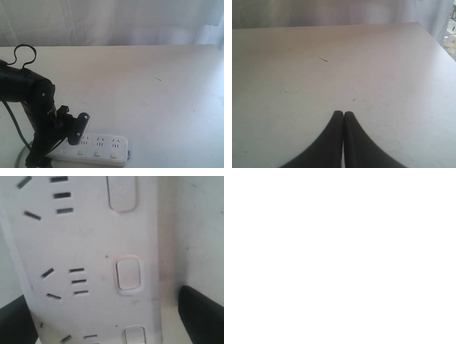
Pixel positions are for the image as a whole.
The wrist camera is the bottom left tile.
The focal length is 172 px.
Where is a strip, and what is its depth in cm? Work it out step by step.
Location: (88, 246)
Opposite edges: (13, 260), (158, 260)
Apparent size = 158 - 13 = 145 px
Physical size ≈ 7.0 cm
Depth = focal length × physical size / apparent size = 172 × 7.0 / 145 = 8.3 cm
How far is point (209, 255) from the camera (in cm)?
11.2
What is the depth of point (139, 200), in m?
0.075
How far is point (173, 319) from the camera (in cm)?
12.9
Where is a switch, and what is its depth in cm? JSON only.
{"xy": [128, 274], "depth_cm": 8.7}
